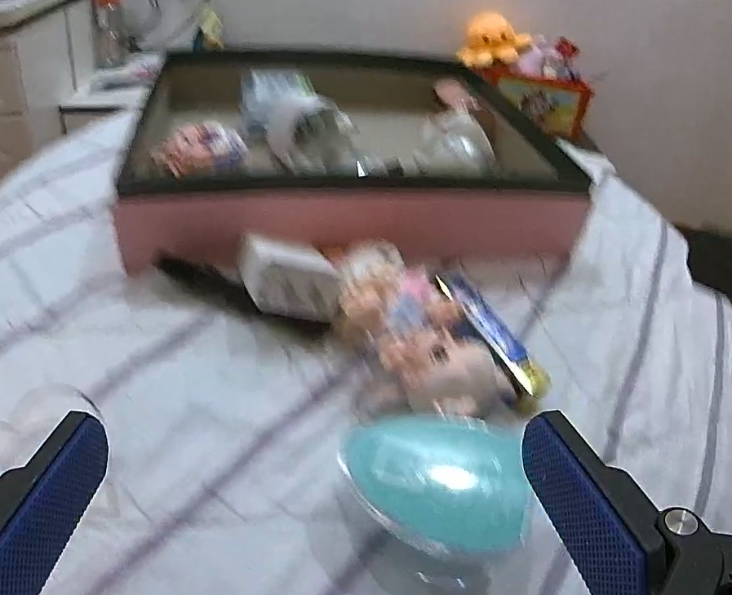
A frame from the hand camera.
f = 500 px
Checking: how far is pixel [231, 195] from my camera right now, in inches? 9.3in
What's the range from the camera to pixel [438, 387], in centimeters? 19.8cm
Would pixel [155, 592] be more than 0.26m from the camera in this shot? no
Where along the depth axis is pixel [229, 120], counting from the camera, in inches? 15.6in
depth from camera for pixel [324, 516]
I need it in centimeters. 17.3cm
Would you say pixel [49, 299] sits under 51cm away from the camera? yes
